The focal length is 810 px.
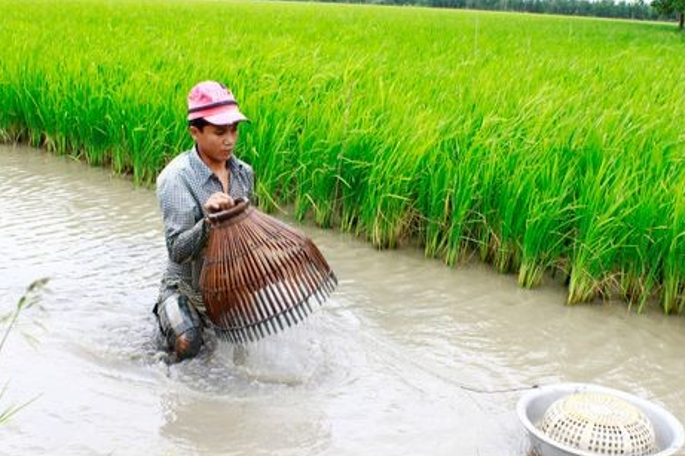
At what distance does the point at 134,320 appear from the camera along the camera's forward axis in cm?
335

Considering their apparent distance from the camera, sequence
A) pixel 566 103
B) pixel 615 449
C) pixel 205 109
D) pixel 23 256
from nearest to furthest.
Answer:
1. pixel 615 449
2. pixel 205 109
3. pixel 23 256
4. pixel 566 103

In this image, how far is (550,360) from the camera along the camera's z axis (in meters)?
3.24

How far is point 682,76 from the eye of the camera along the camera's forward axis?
293 inches

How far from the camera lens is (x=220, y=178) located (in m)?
2.92

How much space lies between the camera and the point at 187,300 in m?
2.98

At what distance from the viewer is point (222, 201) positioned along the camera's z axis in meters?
2.57

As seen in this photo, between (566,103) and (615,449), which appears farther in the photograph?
(566,103)

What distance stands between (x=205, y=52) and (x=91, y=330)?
508 centimetres

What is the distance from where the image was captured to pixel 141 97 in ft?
18.5

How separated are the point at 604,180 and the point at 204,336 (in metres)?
2.14

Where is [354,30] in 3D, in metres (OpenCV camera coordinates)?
(0.20, -3.44, 14.05)

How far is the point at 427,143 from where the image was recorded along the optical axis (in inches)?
169

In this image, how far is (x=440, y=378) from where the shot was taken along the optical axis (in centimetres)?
300

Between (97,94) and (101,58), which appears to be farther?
(101,58)

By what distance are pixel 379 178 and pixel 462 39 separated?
30.1 feet

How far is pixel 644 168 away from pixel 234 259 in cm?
241

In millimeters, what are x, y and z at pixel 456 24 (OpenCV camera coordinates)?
(2972, -5293, 20984)

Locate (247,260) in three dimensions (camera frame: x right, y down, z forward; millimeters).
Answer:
(-306, 105, 2594)

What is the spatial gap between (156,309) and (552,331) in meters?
1.67

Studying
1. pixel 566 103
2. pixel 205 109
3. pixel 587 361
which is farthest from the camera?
pixel 566 103

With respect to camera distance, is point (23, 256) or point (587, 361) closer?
point (587, 361)

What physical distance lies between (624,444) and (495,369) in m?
0.87
